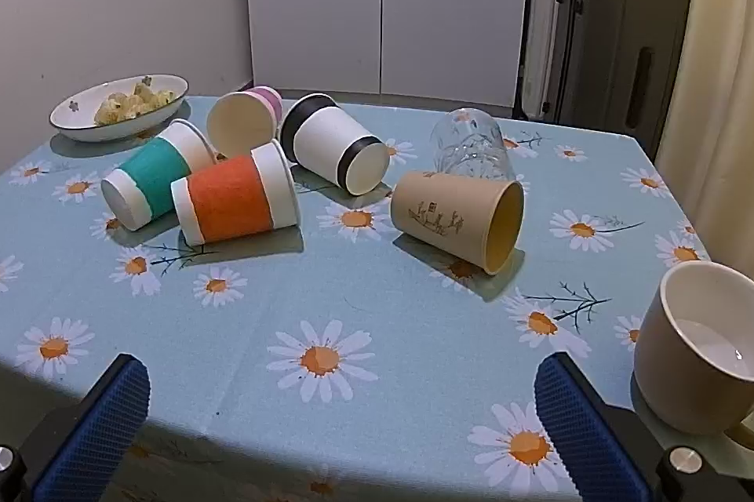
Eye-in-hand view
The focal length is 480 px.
<question>Is the teal-banded cup @ x=153, y=185's pixel column index in the image lower than the beige paper cup @ x=459, y=217's?
A. yes
B. no</question>
<answer>A</answer>
<question>If a photographer sorted just the beige paper cup @ x=459, y=217 and the pink cup @ x=246, y=119 into near and far layers, would the pink cup @ x=246, y=119 go in the background or the foreground?
A. the foreground
B. the background</question>
<answer>B</answer>
<question>Looking at a see-through print of this image from the printed side, is the pink cup @ x=246, y=119 to the left or right of the beige paper cup @ x=459, y=217?
A. left
B. right</question>
<answer>A</answer>
<question>If you faced the camera, which of your ears, left or right, would be farther from the teal-banded cup @ x=153, y=185?
A. left
B. right</question>
<answer>A</answer>
<question>If this photo were rotated a quarter turn anticlockwise, which part would the pink cup @ x=246, y=119 end up in, bottom or top?
A. bottom
B. top</question>
<answer>A</answer>
